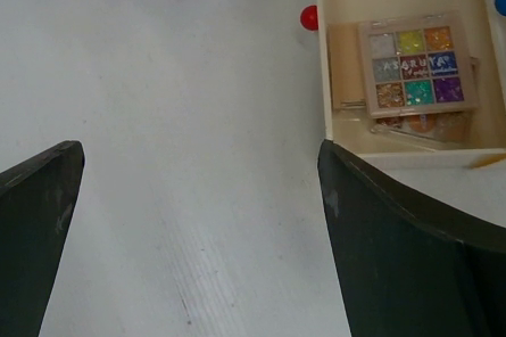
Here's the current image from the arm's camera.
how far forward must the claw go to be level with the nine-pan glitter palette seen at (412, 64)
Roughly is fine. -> Approximately 14 cm.
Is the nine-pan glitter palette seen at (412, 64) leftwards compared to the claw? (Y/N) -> N
